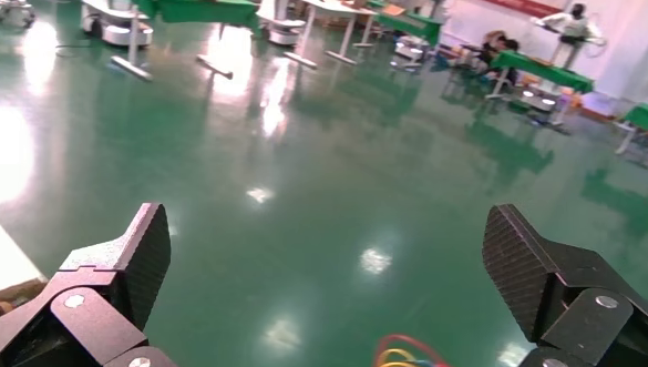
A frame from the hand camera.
### Tell me the distance from the viewpoint to the surface at (235, 12).
A. 11.72 m
B. 19.50 m
C. 4.24 m
D. 7.05 m
C

### Could you tell me how far apart the surface at (235, 12) and the surface at (289, 204) really are?
A. 2.47 m
B. 1.30 m
A

### What's the range from the camera to the surface at (223, 365)?
A. 1.55 m
B. 0.78 m
A

### Compare the depth of the surface at (172, 189) and the surface at (593, 343). Which is farther?
A. the surface at (172, 189)
B. the surface at (593, 343)
A

### Find the depth of the surface at (253, 240).
A. 2.16 m
B. 1.05 m
A

### Does the surface at (73, 356) or the surface at (289, 204) sit farther from the camera?
A. the surface at (73, 356)
B. the surface at (289, 204)
B

### how far apart the surface at (223, 365) and the surface at (253, 240)
A. 0.19 m
B. 0.45 m
C. 0.29 m
D. 0.70 m
D

### Now find how far the surface at (593, 343) is from the surface at (172, 189).
A. 2.40 m
B. 1.20 m
A

